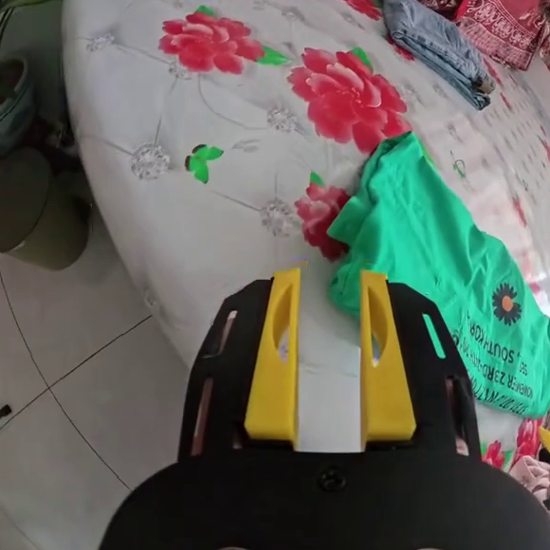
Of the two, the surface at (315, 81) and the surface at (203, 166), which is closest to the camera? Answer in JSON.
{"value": "surface at (203, 166)"}
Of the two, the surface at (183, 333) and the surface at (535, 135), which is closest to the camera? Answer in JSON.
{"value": "surface at (183, 333)"}
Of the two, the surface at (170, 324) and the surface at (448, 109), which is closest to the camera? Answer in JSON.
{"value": "surface at (170, 324)"}
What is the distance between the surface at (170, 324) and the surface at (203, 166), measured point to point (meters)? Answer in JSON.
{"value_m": 0.149}
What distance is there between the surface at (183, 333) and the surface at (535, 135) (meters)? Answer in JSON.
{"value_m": 1.621}
